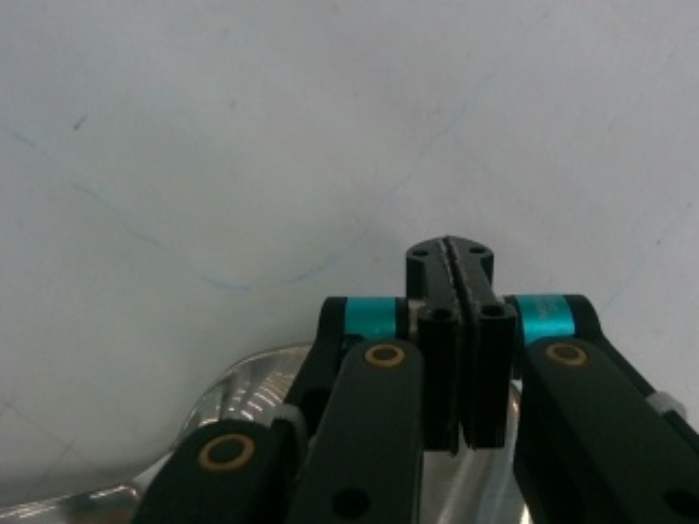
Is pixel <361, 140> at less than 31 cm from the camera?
yes
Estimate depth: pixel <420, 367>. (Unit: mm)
69 mm
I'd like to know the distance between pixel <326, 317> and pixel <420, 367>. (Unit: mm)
23 mm
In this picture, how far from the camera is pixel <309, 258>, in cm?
13.8 cm
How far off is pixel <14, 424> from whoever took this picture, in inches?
5.5 in
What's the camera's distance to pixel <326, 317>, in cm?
8.6 cm
